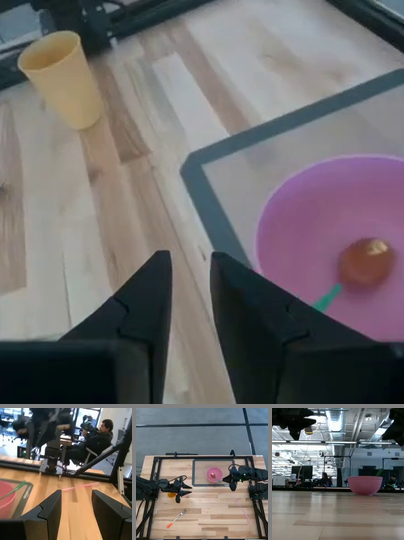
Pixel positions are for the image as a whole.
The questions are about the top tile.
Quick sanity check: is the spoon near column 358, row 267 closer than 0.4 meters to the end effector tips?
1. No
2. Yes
2
